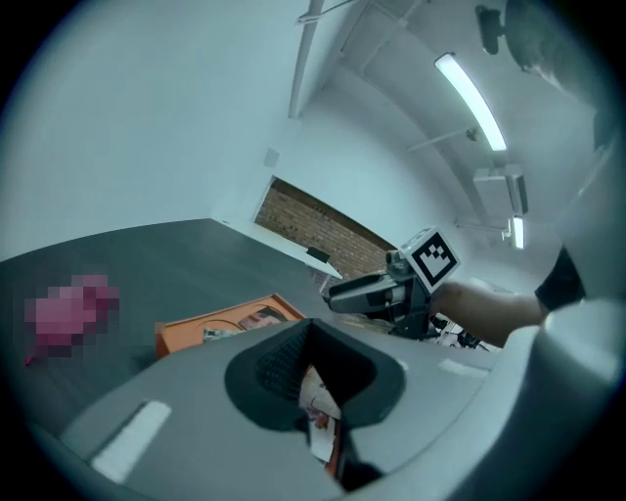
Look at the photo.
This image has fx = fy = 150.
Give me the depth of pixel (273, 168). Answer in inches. approx. 59.3 in
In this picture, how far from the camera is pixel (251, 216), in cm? approx. 158.6 cm
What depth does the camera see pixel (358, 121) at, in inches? approx. 62.0 in
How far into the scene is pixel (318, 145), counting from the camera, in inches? approx. 62.1 in
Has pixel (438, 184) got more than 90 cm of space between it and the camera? yes
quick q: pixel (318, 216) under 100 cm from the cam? no
